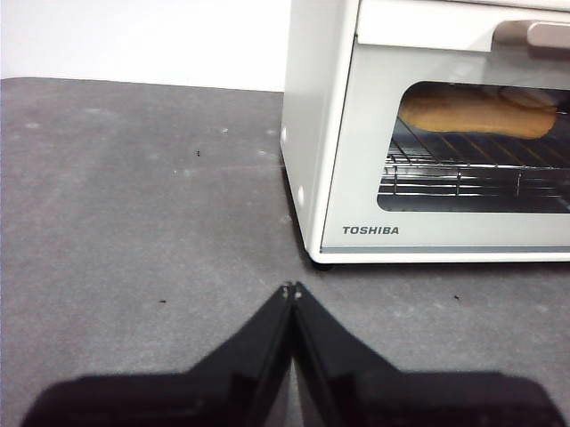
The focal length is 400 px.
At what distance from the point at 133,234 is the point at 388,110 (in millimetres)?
226

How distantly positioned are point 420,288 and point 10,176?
0.392 m

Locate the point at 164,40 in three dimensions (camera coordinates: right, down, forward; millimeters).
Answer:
(-202, -276, 644)

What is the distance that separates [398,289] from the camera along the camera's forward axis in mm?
309

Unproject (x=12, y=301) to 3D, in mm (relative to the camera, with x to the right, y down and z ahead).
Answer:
(-182, 57, 265)

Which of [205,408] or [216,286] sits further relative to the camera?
[216,286]

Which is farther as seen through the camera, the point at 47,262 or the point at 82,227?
the point at 82,227

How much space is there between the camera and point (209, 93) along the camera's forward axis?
66.0cm

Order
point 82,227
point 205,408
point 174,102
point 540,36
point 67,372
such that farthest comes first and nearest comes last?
point 174,102
point 82,227
point 67,372
point 540,36
point 205,408

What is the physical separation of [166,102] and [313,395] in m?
0.589

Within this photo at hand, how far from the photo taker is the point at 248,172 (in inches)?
17.51

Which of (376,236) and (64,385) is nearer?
(64,385)

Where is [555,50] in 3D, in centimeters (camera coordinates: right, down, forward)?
(13.1, -8.2, 20.2)

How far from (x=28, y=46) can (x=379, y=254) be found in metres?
0.650

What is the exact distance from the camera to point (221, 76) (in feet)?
2.236

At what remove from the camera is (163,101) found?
60.8 centimetres

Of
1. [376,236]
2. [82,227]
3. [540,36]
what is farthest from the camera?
[82,227]

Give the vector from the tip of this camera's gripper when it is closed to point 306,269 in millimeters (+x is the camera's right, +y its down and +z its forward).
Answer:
(11, 14, 195)

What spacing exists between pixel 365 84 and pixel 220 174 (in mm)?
243

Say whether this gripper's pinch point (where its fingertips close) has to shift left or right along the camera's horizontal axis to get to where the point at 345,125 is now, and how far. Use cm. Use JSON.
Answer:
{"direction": "right", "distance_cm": 3.0}

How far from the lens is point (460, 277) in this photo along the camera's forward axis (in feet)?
1.077

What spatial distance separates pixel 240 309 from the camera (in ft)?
0.912

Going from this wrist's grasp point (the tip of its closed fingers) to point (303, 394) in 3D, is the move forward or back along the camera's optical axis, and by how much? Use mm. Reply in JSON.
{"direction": "back", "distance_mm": 20}

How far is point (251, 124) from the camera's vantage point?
563 mm

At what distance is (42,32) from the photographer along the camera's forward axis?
0.620 meters

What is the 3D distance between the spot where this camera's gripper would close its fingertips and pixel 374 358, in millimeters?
43

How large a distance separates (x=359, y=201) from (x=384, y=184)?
20 millimetres
